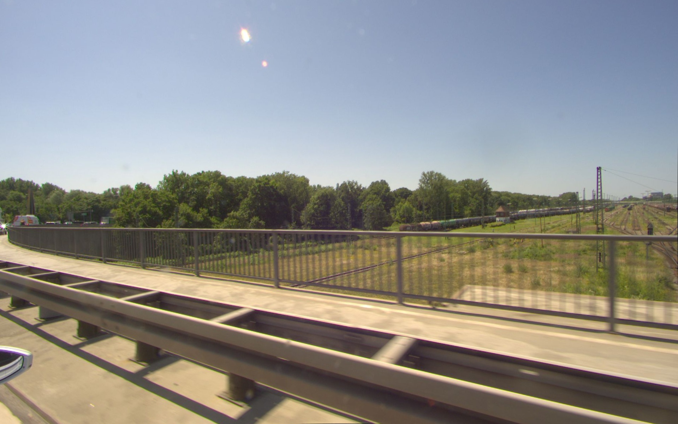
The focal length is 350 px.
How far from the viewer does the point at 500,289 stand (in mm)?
40210

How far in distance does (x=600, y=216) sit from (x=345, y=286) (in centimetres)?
3498

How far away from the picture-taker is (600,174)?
45809 millimetres

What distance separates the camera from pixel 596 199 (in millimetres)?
46132

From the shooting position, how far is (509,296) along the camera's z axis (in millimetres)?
37726

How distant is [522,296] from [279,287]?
29.5 m

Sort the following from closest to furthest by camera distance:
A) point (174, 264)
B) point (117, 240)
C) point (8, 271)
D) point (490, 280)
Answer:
point (8, 271), point (174, 264), point (117, 240), point (490, 280)

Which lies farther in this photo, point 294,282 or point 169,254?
point 294,282

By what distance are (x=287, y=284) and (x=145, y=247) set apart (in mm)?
40325

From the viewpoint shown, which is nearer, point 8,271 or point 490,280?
point 8,271

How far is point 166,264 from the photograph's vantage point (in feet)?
26.7

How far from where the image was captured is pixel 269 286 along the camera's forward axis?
4660cm

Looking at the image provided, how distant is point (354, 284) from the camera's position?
44.9m

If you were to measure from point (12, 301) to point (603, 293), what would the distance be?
44.3 metres

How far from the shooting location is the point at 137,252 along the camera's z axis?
29.4 ft

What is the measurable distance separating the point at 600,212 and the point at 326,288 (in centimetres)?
3755

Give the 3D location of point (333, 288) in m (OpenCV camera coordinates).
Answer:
(-0.80, 8.44, 43.53)

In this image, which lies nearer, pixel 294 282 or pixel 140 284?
pixel 140 284

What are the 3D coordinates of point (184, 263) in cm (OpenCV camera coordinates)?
(-339, 93, 757)

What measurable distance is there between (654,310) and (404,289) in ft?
74.9

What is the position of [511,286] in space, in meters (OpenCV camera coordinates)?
(20.96, 7.91, 42.25)

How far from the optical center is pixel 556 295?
37.5 metres

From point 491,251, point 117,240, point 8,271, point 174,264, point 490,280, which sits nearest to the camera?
point 8,271
